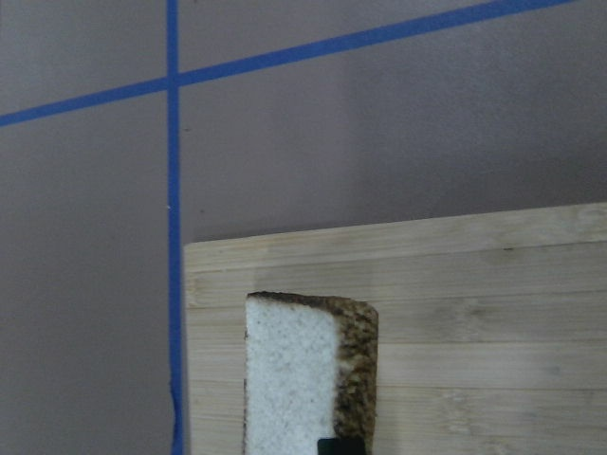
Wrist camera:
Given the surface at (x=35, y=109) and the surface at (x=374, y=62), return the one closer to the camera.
surface at (x=374, y=62)
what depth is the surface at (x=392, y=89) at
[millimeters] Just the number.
270
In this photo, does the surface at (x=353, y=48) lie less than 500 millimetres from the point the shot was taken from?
Yep
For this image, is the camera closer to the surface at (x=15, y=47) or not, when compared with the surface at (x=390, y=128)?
Nope
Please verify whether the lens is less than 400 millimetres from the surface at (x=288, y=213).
Yep
